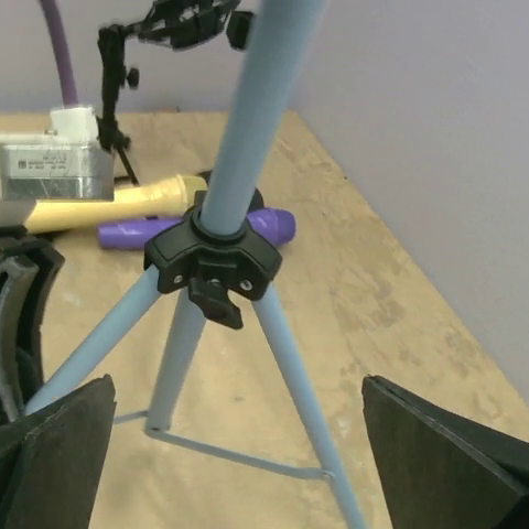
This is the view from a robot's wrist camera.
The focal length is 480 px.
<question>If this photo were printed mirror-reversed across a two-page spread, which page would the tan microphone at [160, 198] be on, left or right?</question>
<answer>Right.</answer>
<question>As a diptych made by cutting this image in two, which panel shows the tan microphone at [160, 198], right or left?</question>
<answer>Left.</answer>
